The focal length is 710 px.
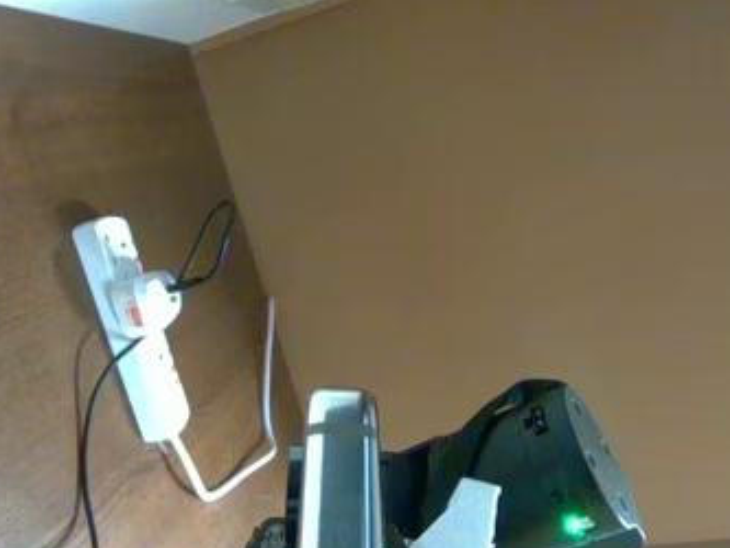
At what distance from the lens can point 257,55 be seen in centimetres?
96.2

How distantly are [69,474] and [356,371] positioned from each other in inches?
21.11

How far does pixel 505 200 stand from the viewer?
0.935m

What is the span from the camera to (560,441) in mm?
250

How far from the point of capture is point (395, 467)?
297 millimetres

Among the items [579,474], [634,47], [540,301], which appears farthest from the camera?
[540,301]

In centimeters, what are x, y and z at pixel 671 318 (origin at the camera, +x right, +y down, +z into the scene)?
(39.4, 5.8, 92.6)

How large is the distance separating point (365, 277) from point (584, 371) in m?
0.321

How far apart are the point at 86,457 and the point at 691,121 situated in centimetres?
77.1

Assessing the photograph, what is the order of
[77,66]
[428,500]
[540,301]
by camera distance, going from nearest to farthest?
[428,500] → [77,66] → [540,301]

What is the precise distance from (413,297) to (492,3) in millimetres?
386

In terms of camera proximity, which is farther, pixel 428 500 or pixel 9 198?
pixel 9 198

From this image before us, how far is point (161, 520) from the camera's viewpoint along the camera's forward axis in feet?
2.087

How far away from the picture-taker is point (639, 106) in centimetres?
88.7

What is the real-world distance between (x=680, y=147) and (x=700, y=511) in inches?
19.26

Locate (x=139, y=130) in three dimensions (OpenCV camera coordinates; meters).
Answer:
(-0.247, -0.156, 0.777)

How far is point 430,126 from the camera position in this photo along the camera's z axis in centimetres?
93.5

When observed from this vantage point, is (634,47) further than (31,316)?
Yes

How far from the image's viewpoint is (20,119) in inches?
22.81

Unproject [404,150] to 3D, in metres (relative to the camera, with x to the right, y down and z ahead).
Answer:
(0.051, -0.162, 0.947)

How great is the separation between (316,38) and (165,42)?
7.60 inches

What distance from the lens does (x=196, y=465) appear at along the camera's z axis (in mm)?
723
